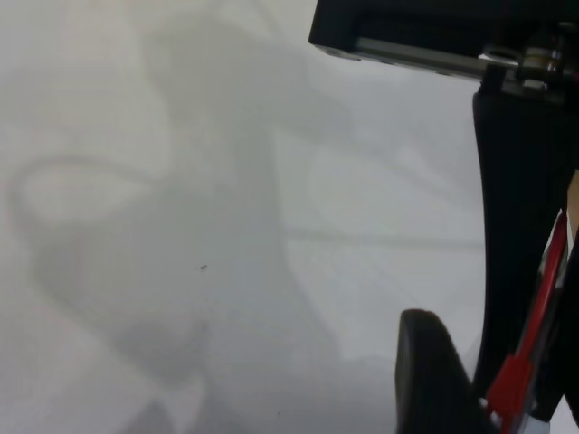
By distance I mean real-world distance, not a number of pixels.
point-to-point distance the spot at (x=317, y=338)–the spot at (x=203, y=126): 4.8 inches
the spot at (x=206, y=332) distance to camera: 9.6 inches
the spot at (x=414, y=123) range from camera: 14.0 inches
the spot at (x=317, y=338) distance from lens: 10.5 inches
